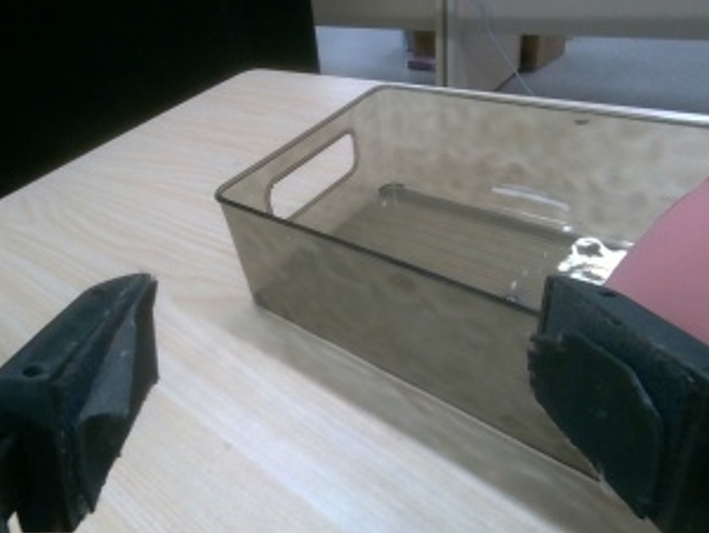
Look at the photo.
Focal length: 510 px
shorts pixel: Not in this picture
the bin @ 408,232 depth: 34.3 cm
